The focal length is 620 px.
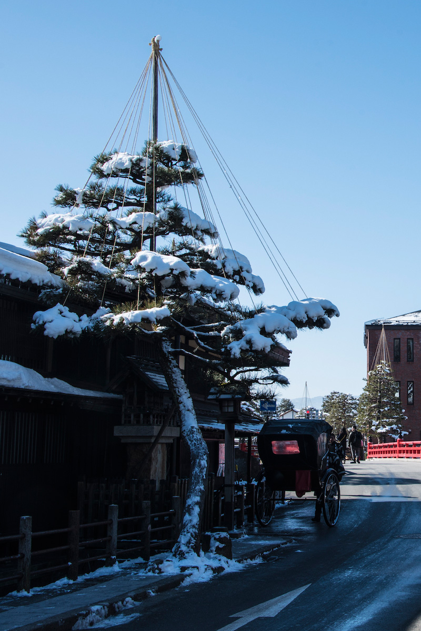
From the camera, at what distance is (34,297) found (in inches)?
536

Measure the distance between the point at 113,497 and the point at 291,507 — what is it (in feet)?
32.2

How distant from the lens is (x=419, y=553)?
37.9ft

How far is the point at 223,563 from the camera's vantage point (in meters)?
10.6

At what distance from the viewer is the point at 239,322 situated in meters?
11.3

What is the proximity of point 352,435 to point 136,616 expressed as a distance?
67.0 feet

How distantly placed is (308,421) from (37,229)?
27.4 ft

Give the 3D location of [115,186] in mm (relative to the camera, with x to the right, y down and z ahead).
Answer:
(-2107, -2854, 13711)

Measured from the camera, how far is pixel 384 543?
12.8m

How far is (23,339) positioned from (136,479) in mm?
3946

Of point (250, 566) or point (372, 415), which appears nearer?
point (250, 566)

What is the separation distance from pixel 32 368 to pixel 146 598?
6.58 m

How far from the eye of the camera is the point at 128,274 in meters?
12.2

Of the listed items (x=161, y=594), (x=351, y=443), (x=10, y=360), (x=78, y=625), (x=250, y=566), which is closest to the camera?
(x=78, y=625)

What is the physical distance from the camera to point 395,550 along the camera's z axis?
472 inches

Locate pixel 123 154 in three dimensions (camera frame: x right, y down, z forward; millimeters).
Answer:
(-1896, -3521, 13539)

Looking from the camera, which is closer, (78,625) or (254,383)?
(78,625)

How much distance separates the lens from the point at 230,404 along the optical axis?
14758 millimetres

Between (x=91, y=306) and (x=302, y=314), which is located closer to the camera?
(x=302, y=314)

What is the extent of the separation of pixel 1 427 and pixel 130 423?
3.36m

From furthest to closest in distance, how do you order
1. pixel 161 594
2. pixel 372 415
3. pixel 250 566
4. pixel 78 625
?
pixel 372 415 > pixel 250 566 > pixel 161 594 > pixel 78 625

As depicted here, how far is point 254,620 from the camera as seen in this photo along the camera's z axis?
294 inches

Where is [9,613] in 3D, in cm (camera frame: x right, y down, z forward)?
(-249, 370, 768)
